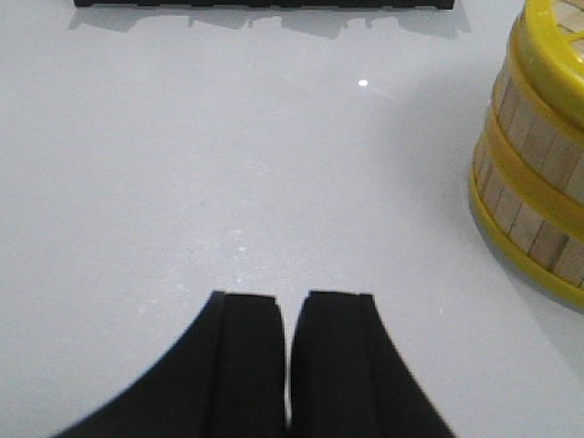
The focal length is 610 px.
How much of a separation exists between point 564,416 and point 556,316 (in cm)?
6.7

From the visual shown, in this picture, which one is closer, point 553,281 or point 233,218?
point 553,281

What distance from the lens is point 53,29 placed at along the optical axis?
0.614 meters

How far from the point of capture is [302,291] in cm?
40.3

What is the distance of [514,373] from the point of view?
36.5 centimetres

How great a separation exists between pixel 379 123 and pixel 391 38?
13.2 centimetres

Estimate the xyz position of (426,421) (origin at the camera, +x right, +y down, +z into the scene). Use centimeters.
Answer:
(1.8, 2.7, 8.3)

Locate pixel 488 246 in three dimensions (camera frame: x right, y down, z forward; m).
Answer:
(0.137, 0.019, 0.428)

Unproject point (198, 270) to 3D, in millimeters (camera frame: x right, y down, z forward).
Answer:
(-64, 35, 414)

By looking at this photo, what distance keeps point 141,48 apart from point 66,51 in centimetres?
7.2

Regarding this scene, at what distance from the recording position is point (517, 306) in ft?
1.299

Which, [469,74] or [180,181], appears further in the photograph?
[469,74]

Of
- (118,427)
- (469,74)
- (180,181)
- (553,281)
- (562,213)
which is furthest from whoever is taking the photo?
(469,74)

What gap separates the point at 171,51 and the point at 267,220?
24.1cm

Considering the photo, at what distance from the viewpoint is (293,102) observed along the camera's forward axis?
53.8cm

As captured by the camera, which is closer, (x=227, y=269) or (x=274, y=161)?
(x=227, y=269)

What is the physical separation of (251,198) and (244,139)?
6.9cm

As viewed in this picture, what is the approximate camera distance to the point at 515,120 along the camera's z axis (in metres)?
0.373

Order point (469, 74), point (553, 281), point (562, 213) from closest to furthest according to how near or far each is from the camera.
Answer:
point (562, 213), point (553, 281), point (469, 74)

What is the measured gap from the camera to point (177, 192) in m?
0.462

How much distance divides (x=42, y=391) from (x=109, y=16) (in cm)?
41.7

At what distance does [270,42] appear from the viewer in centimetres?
60.0

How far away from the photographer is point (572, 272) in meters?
0.381
